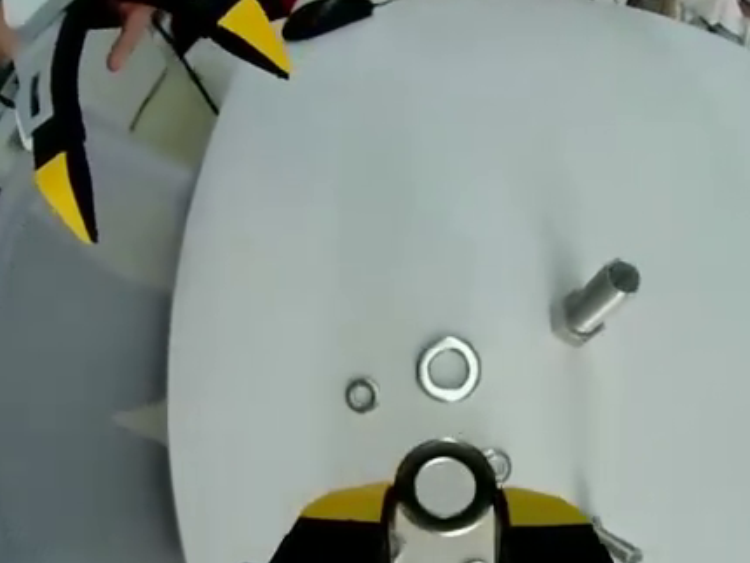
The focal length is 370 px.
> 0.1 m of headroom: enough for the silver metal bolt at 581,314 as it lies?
Yes
